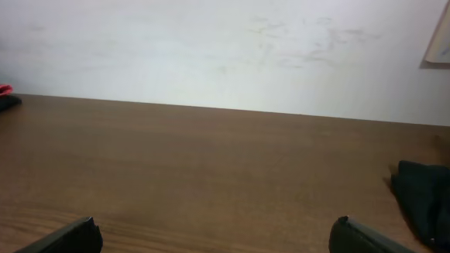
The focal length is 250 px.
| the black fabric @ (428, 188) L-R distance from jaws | 0.287 metres to the right. |
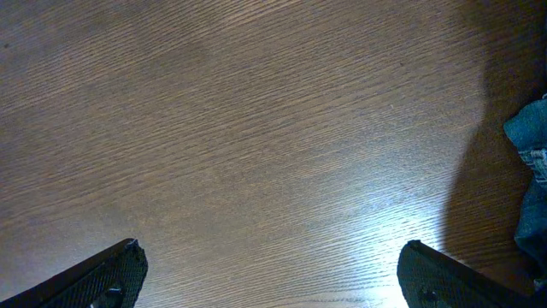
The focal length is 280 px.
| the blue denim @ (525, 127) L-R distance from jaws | 0.204 metres to the right. |
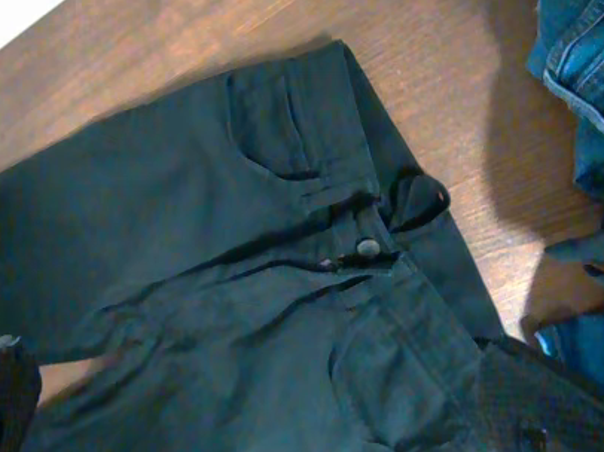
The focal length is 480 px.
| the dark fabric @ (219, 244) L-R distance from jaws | 0.034 metres to the left. |
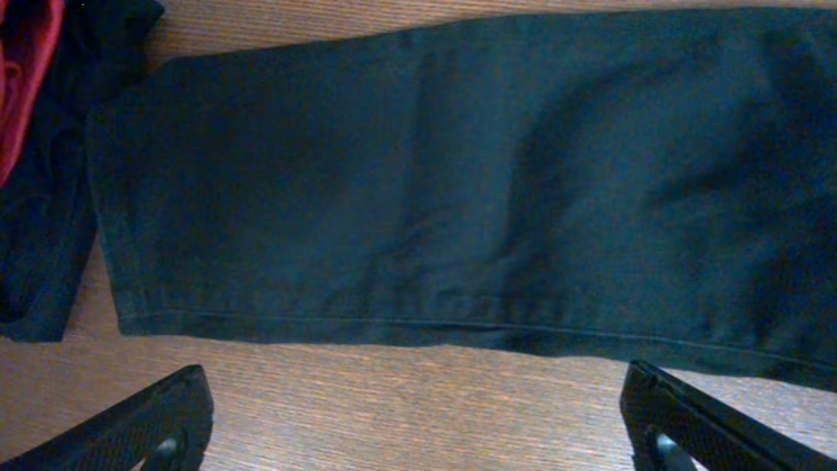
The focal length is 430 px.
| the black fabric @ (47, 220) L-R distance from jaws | 0.179 metres to the left. |
